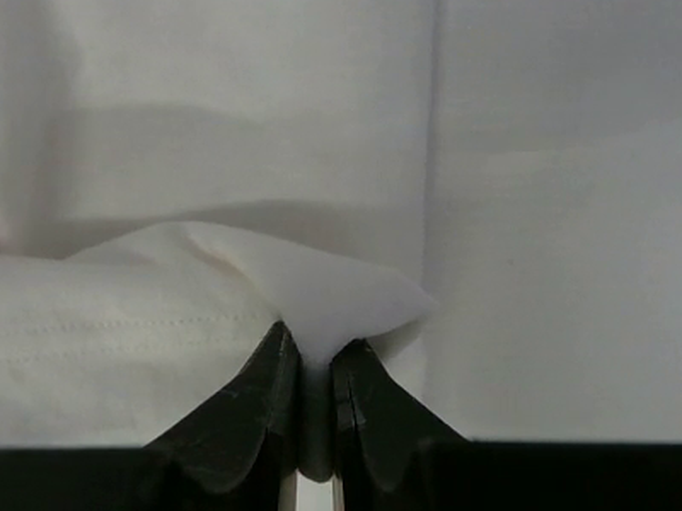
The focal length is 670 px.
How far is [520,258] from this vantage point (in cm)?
19.9

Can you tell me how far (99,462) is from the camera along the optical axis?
35 millimetres

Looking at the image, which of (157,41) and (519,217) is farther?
(519,217)

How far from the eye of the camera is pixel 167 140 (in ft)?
0.56

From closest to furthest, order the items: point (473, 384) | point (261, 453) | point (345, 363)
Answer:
point (261, 453) → point (345, 363) → point (473, 384)

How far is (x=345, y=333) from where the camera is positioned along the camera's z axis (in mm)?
137

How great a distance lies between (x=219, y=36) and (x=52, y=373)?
0.09 meters

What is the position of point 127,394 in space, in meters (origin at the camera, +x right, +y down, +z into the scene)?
(-0.052, 0.034, 0.163)

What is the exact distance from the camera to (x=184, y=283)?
0.15m

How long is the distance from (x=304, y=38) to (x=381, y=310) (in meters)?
0.07

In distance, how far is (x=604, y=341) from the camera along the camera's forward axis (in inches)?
8.50

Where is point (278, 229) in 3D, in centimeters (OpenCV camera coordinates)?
(-1.7, -0.7, 17.8)

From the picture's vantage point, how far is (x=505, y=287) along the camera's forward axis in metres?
0.20

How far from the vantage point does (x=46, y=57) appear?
0.520ft

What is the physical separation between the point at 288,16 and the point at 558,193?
89 millimetres

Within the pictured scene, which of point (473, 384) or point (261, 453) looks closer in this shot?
point (261, 453)

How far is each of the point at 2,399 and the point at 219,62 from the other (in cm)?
10.0

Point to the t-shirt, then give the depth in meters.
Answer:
(203, 28), 0.158 meters
